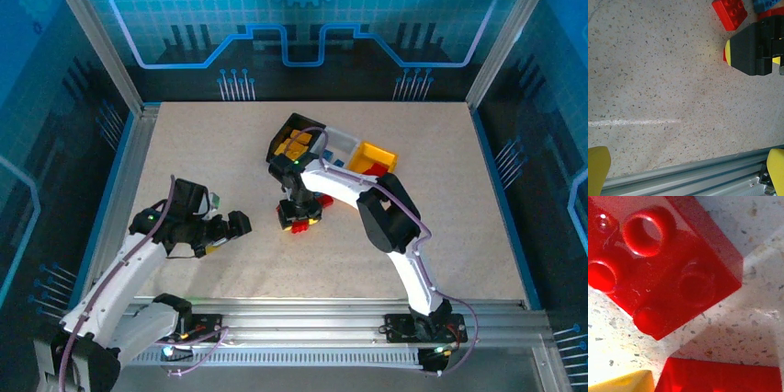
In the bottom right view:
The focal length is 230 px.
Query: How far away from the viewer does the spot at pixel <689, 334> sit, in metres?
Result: Approximately 0.092 m
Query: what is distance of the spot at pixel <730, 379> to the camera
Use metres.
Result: Approximately 0.086 m
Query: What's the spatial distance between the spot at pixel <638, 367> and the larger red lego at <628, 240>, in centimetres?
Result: Approximately 7.3 cm
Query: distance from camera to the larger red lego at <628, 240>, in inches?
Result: Approximately 2.0 in
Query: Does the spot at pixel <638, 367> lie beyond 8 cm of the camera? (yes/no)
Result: Yes
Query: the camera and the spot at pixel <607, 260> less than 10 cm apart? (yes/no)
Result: Yes
